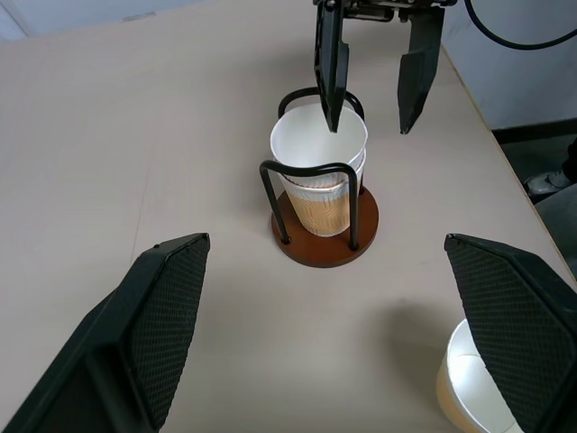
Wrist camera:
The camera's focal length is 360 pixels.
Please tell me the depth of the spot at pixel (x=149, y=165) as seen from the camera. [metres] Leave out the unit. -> 0.409
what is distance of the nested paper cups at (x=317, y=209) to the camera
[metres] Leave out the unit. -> 0.282
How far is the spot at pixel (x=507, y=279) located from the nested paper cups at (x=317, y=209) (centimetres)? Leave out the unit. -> 21.0
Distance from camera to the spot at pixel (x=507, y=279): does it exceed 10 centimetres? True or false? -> False
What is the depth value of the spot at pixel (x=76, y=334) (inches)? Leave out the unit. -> 2.4
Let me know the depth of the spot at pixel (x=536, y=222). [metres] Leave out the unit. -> 0.322
